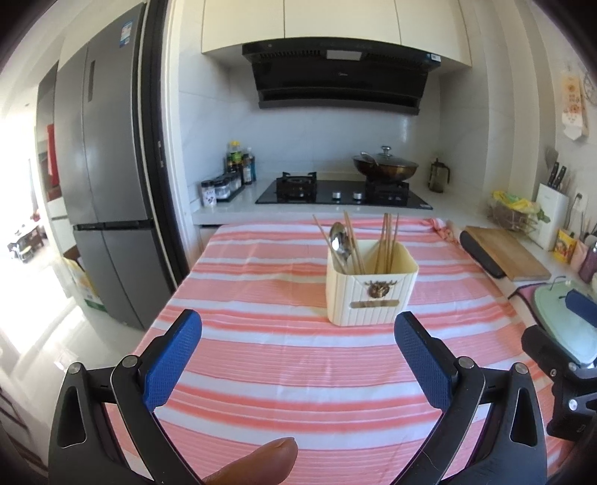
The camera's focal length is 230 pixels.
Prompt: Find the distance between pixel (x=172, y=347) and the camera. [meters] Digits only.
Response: 0.079

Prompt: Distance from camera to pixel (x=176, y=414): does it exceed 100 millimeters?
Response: yes

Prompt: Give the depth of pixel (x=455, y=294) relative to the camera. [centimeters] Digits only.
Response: 46.1

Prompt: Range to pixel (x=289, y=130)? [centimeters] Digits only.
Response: 119.7

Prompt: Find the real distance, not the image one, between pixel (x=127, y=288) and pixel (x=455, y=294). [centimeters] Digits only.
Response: 149.9

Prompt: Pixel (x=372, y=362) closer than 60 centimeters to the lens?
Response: yes

